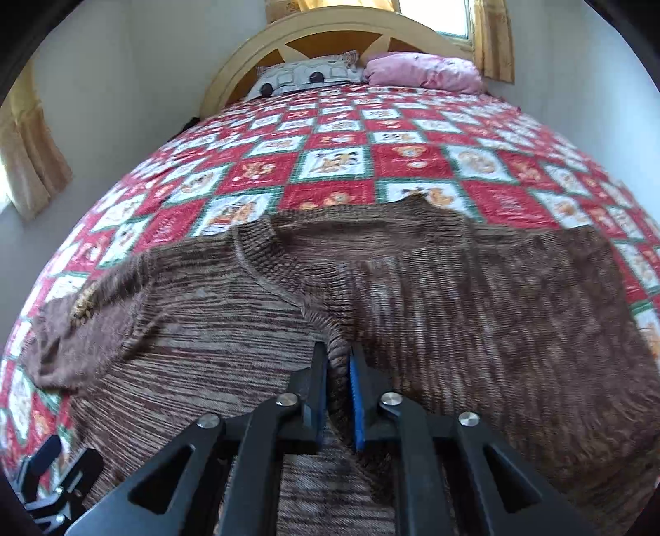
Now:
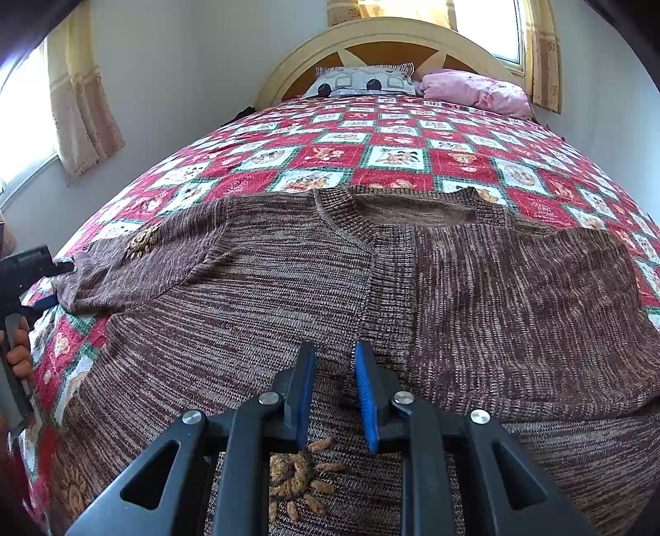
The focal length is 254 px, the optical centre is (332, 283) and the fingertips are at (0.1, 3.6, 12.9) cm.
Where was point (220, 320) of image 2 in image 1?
[156, 403]
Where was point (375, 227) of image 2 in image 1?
[304, 270]
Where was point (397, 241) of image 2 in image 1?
[330, 287]
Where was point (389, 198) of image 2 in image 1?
[318, 224]
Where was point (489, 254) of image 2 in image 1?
[444, 288]
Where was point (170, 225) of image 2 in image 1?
[104, 287]
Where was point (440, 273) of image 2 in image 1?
[382, 330]
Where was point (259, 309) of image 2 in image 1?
[187, 391]
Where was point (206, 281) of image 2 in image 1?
[139, 356]
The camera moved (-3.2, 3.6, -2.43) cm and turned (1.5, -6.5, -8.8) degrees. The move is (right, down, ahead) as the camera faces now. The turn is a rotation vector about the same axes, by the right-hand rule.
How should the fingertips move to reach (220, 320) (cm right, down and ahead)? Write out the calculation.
Match in image 1: (156, 403)
Lens distortion: too large to triangulate
Depth by eye ≈ 14.4 cm
Right of the camera ≈ -6.9 cm
Down from the camera ≈ 2.2 cm
Offset = (right, down, depth) - fingertips = (-6.9, 2.2, 14.4) - (0.1, 3.6, 12.9) = (-7.0, -1.4, 1.5) cm
Between the fingers? no
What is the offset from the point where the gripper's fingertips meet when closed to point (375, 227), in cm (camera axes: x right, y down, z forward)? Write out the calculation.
Match in image 1: (304, 270)
Lens distortion: small
Without the rotation = (304, 270) rotated by (-1.5, 6.5, 8.8) degrees = (335, 275)
Parallax in y = 275 - 227 = 48 px
Pixels from centre = 275 - 283 = -8 px
Depth = (focal length * move down - pixels from centre * move ahead) / parallax = (254 * 3.6 - (-8) * (-2.43)) / 48 = (914.4 - 19.44) / 48 = 894.96 / 48 = 18.6 cm
Right of the camera ≈ 3.3 cm
Down from the camera ≈ -4.2 cm
Offset = (right, down, depth) - fingertips = (3.3, -4.2, 18.6) - (0.1, 3.6, 12.9) = (3.2, -7.8, 5.7) cm
Between the fingers? no
